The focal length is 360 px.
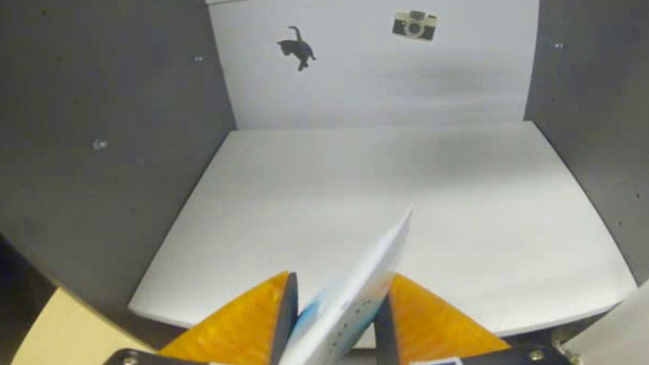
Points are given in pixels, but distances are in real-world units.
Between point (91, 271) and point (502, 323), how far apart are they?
241 millimetres

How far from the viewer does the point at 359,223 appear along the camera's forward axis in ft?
0.826

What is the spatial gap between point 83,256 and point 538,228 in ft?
0.974

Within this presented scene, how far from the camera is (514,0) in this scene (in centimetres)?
26.8

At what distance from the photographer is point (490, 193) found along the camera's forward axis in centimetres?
25.8

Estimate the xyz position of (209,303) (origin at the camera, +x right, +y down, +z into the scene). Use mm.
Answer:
(-71, 89, 204)

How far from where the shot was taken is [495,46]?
0.305m

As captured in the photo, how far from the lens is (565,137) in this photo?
0.879ft

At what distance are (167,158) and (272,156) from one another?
0.326 feet

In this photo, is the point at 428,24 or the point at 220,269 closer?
the point at 220,269

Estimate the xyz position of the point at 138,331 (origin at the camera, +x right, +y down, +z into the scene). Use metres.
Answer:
(-0.132, 0.129, 0.211)

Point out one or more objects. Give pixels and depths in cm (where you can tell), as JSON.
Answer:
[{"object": "tan tabletop", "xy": [61, 360]}, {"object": "white back panel", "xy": [369, 55], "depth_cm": 32.9}]

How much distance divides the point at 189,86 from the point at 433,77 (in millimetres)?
240

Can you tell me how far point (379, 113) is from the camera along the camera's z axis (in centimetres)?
37.0

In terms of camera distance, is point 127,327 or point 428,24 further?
point 428,24

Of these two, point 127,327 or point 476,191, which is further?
point 476,191

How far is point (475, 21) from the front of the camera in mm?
291

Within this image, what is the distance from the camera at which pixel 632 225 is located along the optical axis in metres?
0.172
